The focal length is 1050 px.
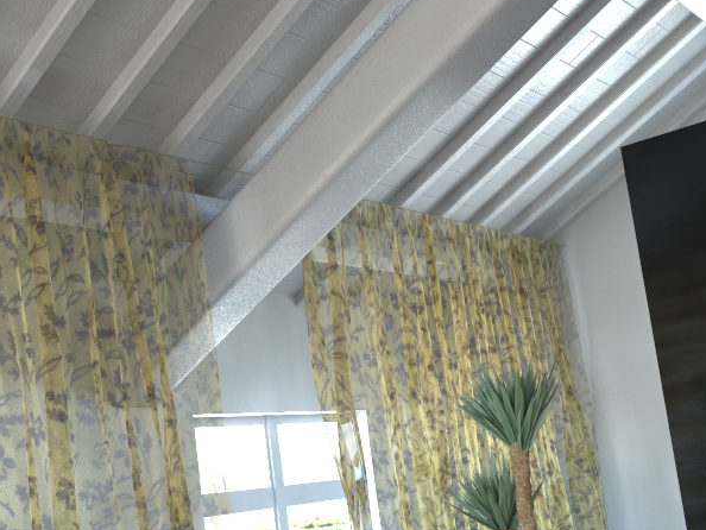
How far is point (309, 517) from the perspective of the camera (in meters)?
6.08

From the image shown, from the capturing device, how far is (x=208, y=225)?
181 inches

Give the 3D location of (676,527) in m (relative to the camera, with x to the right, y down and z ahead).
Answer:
(1.99, 1.61, 6.54)

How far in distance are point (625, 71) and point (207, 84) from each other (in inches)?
105

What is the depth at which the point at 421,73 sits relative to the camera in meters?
3.99

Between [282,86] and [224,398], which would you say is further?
[224,398]

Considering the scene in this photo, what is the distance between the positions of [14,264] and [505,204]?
4.35 metres

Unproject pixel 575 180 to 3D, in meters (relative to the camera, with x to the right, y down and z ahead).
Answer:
(1.36, -0.52, 6.63)

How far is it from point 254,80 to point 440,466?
12619 mm

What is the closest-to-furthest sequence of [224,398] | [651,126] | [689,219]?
1. [689,219]
2. [224,398]
3. [651,126]

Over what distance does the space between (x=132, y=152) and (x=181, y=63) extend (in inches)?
218

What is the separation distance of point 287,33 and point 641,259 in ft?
6.64

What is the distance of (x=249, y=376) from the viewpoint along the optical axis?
570 centimetres

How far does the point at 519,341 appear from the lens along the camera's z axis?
13558 millimetres

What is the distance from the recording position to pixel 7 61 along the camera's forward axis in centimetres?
367

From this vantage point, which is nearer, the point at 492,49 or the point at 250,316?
the point at 492,49

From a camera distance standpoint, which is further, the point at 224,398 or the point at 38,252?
the point at 38,252

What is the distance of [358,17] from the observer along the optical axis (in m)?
4.43

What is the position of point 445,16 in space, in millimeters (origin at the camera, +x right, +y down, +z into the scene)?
(334, -909, 3949)

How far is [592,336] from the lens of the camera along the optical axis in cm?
699

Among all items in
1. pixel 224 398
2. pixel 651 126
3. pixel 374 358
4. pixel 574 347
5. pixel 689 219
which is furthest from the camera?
pixel 574 347

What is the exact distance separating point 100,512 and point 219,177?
192 inches

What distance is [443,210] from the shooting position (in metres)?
6.12
